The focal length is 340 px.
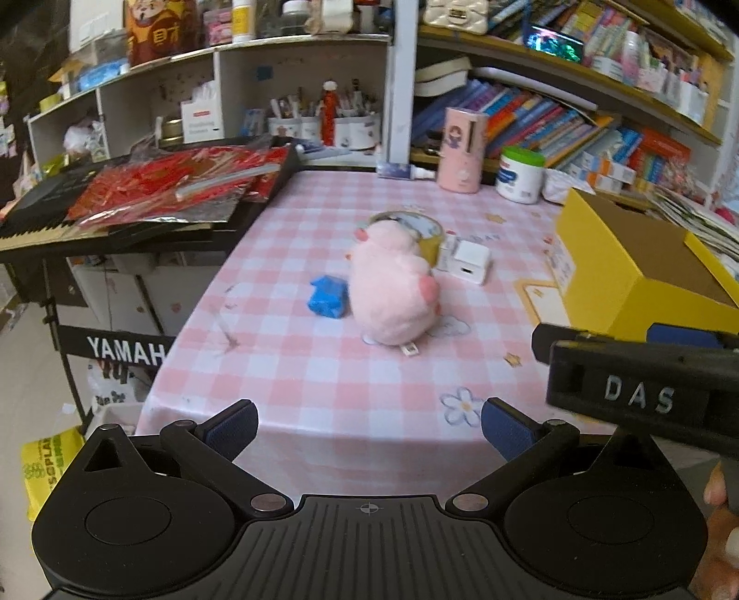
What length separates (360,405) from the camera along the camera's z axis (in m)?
0.264

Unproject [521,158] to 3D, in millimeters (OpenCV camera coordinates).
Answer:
(287, -305, 564)

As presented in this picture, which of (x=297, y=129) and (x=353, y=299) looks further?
(x=297, y=129)

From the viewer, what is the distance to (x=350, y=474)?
0.273 metres

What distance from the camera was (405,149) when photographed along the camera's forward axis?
64.9cm

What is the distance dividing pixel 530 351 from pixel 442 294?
115 mm

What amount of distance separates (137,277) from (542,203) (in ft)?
3.890

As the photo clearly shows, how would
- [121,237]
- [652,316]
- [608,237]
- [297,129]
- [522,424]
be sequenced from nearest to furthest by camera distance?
1. [522,424]
2. [652,316]
3. [608,237]
4. [121,237]
5. [297,129]

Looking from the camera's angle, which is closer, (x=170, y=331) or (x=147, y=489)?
(x=147, y=489)

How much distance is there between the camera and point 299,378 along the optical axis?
27.9 centimetres

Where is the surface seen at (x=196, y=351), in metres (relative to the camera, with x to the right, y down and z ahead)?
(-0.163, 0.031, 0.293)

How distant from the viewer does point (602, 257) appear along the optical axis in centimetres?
28.7

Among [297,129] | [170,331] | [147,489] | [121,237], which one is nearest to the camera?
[147,489]

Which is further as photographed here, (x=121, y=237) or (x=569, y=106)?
(x=569, y=106)

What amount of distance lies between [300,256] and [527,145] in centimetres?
63.3

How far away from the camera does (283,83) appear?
790 mm

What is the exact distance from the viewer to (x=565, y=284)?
1.230 feet

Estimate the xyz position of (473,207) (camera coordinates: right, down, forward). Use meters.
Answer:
(0.181, -0.197, 0.574)

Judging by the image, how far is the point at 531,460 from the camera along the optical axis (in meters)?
0.074

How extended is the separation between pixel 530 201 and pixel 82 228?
0.824 meters

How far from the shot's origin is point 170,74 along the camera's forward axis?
0.737 metres

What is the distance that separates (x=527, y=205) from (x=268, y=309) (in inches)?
21.46

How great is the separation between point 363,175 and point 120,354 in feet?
2.745
